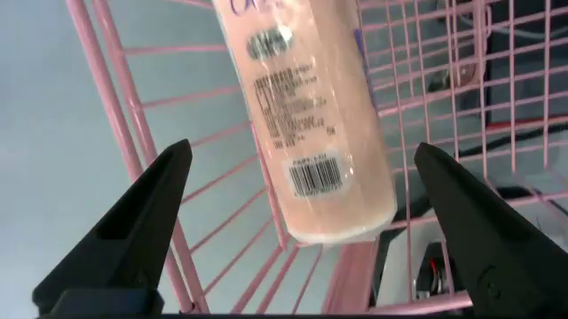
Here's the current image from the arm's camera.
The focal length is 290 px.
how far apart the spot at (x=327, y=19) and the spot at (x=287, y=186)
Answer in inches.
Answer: 4.0
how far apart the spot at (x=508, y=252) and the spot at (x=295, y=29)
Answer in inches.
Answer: 5.4
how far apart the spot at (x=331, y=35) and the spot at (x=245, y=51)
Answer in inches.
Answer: 1.9
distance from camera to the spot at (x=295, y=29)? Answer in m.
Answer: 0.159
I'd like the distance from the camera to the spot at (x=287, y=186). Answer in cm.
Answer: 18.8
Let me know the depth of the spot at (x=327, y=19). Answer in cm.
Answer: 15.9
